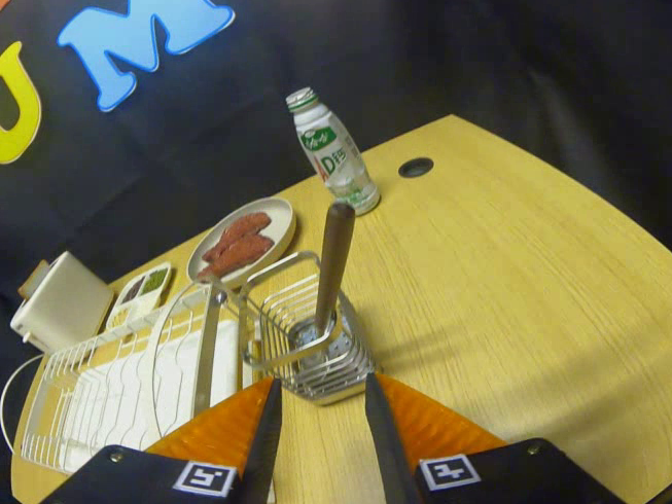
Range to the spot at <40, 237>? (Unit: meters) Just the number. 0.64
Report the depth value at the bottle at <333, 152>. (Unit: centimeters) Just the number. 37
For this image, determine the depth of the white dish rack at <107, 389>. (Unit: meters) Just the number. 0.36
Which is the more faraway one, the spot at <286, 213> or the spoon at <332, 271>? spot at <286, 213>
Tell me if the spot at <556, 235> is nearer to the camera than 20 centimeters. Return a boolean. False
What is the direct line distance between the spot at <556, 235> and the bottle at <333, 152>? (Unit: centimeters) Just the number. 25
